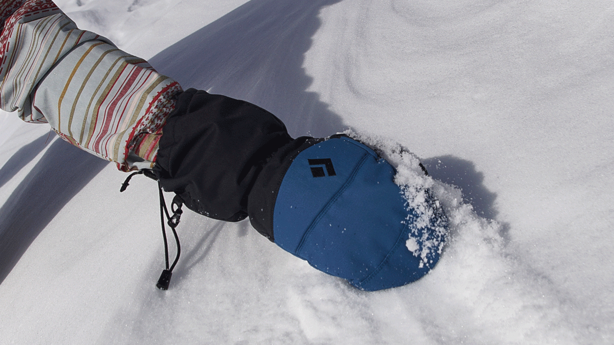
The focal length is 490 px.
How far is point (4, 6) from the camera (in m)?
0.70
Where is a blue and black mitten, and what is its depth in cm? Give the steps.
Location: (300, 192)
Endpoints: (165, 126), (438, 258)
Size in pixels = sqrt((438 - 165)^2 + (258 - 126)^2) = 303 px
Actual size: about 29.8 cm
Distance = focal length * actual size / size in pixels = 490 * 29.8 / 303 = 48.2 cm
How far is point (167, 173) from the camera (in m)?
0.54
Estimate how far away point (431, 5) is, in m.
0.77
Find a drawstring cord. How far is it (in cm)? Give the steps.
Location: (169, 221)
Endpoints: (150, 170), (167, 289)
Size in pixels = sqrt((167 - 150)^2 + (289 - 170)^2) = 120 px
Actual size: about 13.6 cm
Distance = focal length * actual size / size in pixels = 490 * 13.6 / 120 = 55.5 cm
